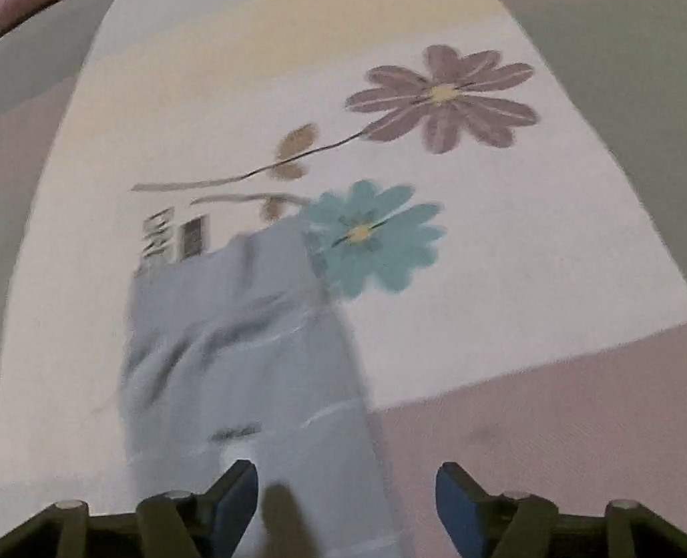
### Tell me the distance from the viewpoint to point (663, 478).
about 13.8 cm

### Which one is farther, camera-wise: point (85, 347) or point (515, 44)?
point (515, 44)

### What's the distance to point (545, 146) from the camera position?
about 22.5 cm

